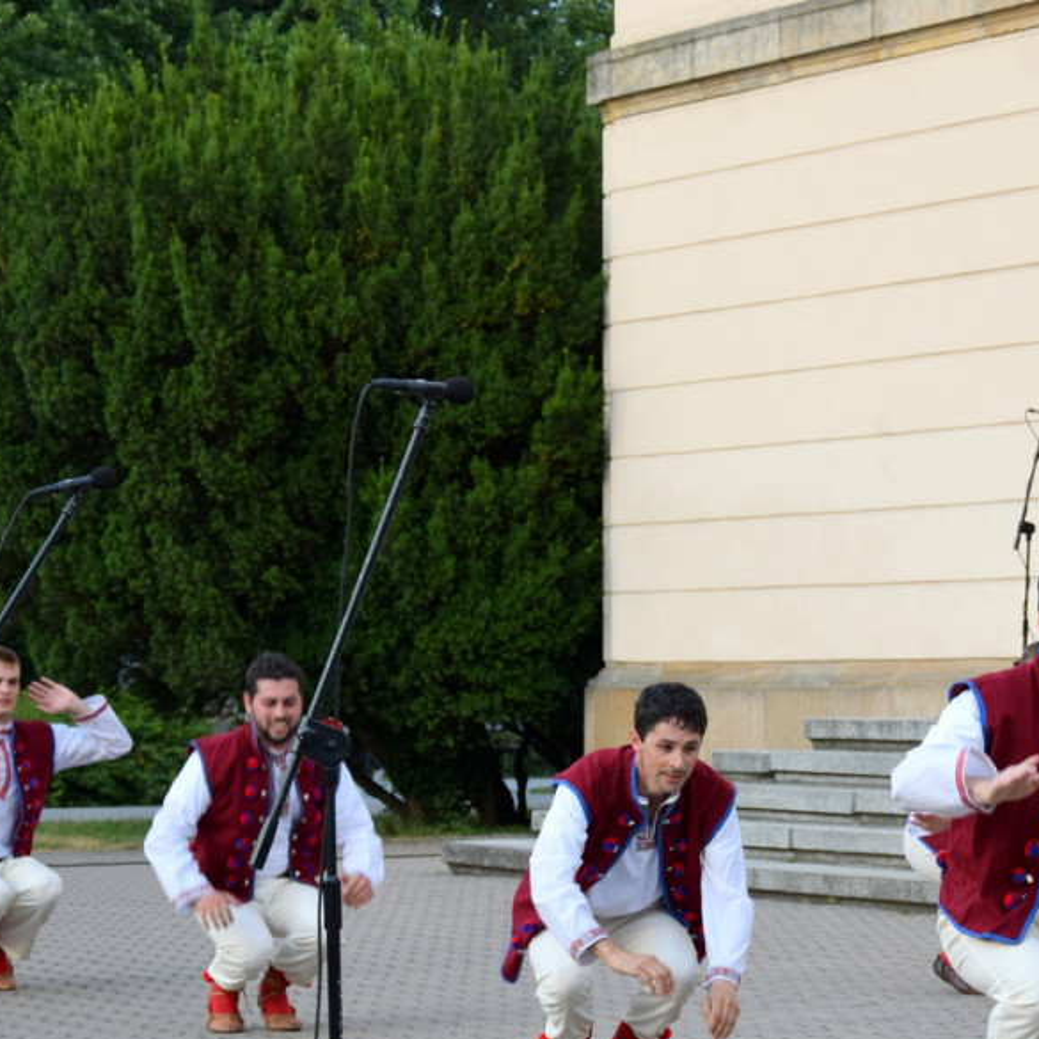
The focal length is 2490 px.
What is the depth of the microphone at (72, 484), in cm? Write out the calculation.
Edge pixels: (27, 496), (116, 474)
Real size across the line of sight ≈ 24.9 cm
Size in pixels = √((116 - 27)² + (496 - 474)²) = 92 px
Distance = focal length · real size / size in pixels = 2490 · 24.9 / 92 = 673.9 cm
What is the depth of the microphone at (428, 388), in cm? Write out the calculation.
Edge pixels: (369, 388), (475, 388)
Real size across the line of sight ≈ 26.5 cm
Size in pixels = 475 - 369 = 106 px
Distance = focal length · real size / size in pixels = 2490 · 26.5 / 106 = 622.5 cm
